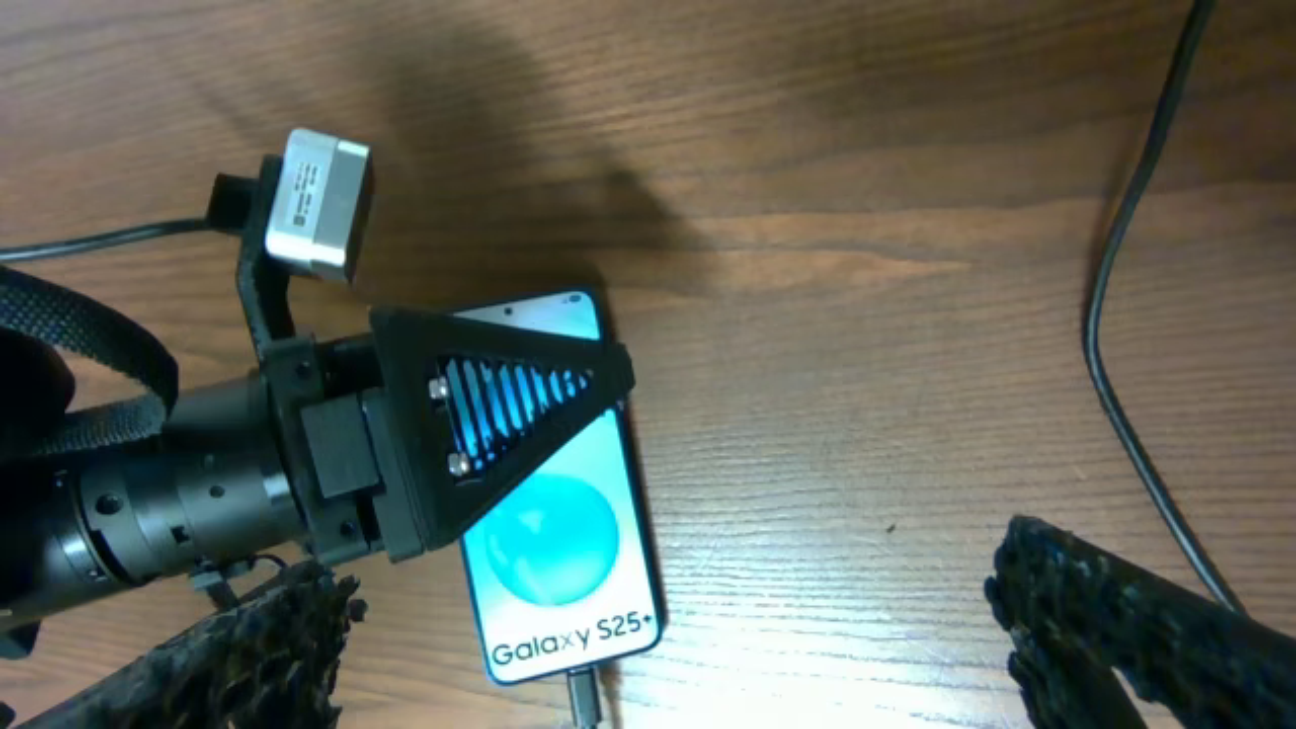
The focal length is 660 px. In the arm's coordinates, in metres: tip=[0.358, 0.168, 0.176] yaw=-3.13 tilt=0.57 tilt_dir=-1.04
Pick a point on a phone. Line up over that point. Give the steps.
Phone: at (555, 547)
Where the gripper would land: (778, 472)
Offset right in the picture ≈ -0.093 m
Offset up in the picture ≈ -0.034 m
Picture right, in the arm's axes = (cos(yaw), sin(yaw)) = (cos(-3.13), sin(-3.13)) = (-1.000, -0.012)
Picture up, in the arm's axes = (-sin(yaw), cos(yaw)) = (0.012, -1.000)
Move = offset right × picture right + offset up × picture up = -0.093 × (-1.000, -0.012) + (-0.034) × (0.012, -1.000) = (0.093, 0.035) m
Target = tip + move = (0.358, 0.168) + (0.093, 0.035) = (0.451, 0.203) m
Length of the move = √(0.093² + 0.035²) = 0.099 m
Lined up to begin with (within 0.02 m)? 0.099 ≥ 0.02, so no
